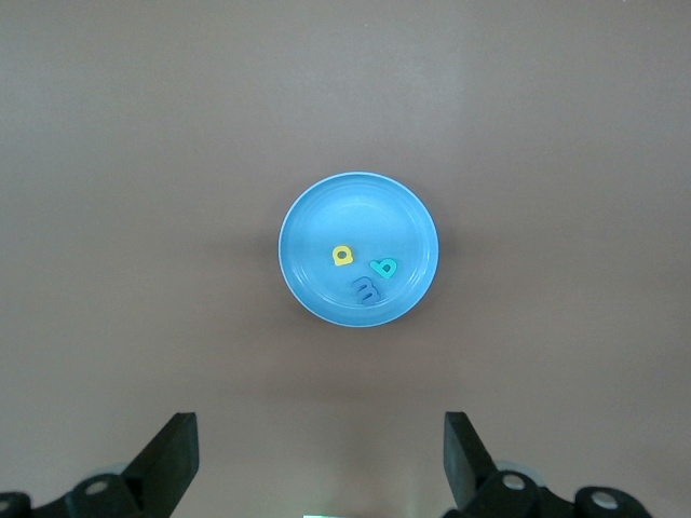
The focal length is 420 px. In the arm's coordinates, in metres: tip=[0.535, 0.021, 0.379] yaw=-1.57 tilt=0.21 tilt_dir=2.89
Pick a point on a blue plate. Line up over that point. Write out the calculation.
Blue plate: pixel (358, 243)
Going straight down, the gripper lands at: (355, 227)
Offset right in the picture ≈ 0.003 m
Offset up in the picture ≈ -0.021 m
Picture right, in the arm's axes = (cos(yaw), sin(yaw)) = (cos(-1.57), sin(-1.57)) = (0.001, -1.000)
Picture up, in the arm's axes = (-sin(yaw), cos(yaw)) = (1.000, 0.001)
Move = offset right × picture right + offset up × picture up = 0.003 × (0.001, -1.000) + (-0.021) × (1.000, 0.001) = (-0.021, -0.003) m
Target = tip + move = (0.535, 0.021) + (-0.021, -0.003) = (0.514, 0.018) m
Distance to move = √((-0.021)² + (-0.003)²) = 0.021 m
Already lined up (within 0.02 m)? 0.021 ≥ 0.02, so no
